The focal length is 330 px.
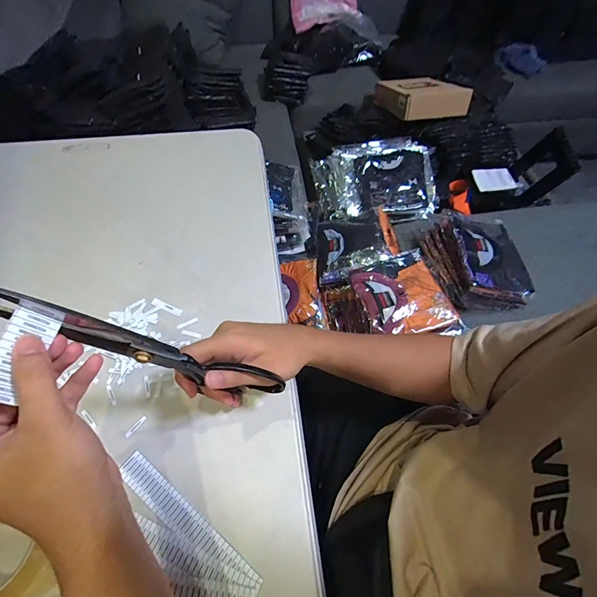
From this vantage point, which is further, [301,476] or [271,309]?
[271,309]

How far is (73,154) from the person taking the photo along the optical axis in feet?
1.852

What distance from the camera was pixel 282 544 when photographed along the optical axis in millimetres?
315

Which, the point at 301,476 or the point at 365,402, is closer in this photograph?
the point at 301,476

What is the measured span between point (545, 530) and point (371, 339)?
0.754ft

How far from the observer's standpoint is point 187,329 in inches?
16.63

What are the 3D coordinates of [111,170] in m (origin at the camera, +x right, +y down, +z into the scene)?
(-0.309, -0.211, 0.549)

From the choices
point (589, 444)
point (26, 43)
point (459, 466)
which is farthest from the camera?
point (26, 43)

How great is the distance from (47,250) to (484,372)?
23.70 inches

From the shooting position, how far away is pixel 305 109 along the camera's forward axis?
127.3 centimetres

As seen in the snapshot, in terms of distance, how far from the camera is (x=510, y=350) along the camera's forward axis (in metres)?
0.372

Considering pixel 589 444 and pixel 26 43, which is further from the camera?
pixel 26 43

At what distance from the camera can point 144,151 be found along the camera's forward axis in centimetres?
56.4

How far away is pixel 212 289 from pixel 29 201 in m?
0.334

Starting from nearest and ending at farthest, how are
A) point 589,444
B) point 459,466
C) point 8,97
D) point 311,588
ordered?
1. point 589,444
2. point 311,588
3. point 459,466
4. point 8,97

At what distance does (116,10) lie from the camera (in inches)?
48.85

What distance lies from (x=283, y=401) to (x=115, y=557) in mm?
204

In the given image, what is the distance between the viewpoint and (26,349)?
0.221 m

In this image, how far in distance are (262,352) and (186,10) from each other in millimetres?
1480

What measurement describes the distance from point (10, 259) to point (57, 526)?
1.358 ft

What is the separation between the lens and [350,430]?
50.4 cm

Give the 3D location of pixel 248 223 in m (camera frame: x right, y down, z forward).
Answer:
(-0.075, -0.112, 0.498)

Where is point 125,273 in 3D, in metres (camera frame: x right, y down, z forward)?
(-0.244, -0.035, 0.470)
